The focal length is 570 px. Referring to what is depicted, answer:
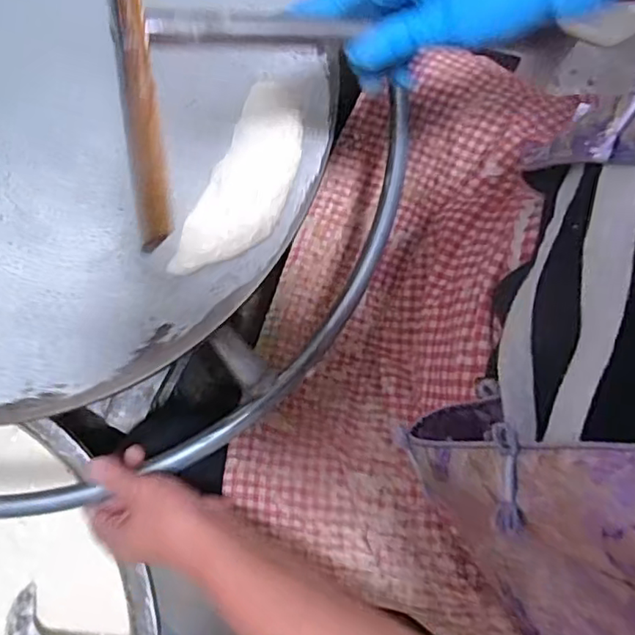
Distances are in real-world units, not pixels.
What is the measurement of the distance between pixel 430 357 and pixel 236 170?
8.27 inches

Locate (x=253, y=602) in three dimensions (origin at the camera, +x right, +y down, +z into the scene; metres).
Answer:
(-0.042, 0.161, 0.356)

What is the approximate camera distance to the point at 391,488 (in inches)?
19.10

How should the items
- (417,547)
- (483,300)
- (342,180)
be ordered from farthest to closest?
(342,180)
(417,547)
(483,300)

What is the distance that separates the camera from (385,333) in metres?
0.563

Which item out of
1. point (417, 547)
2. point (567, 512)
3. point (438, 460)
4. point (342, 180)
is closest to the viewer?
point (567, 512)

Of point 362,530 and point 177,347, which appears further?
point 362,530

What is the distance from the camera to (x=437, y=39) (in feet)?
1.095

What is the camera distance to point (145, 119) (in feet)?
0.843

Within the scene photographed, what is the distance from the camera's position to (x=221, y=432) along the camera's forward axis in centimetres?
46.5

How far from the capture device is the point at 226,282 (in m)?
0.436

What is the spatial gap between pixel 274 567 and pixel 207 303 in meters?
0.180

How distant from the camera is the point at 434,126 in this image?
0.574m

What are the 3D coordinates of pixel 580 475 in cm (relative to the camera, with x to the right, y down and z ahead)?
(9.0, 5.4, 23.9)

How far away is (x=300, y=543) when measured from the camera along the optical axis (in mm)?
490

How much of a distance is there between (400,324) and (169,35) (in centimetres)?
34.4

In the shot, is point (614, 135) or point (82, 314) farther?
point (82, 314)

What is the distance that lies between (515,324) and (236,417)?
0.756 feet

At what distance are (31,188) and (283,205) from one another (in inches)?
8.01

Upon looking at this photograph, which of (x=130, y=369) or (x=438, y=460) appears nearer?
(x=438, y=460)

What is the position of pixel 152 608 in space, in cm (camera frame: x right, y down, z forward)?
(-16.3, 27.1, 56.5)

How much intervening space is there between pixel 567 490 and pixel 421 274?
32.8 cm

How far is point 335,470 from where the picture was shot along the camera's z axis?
49.6 centimetres
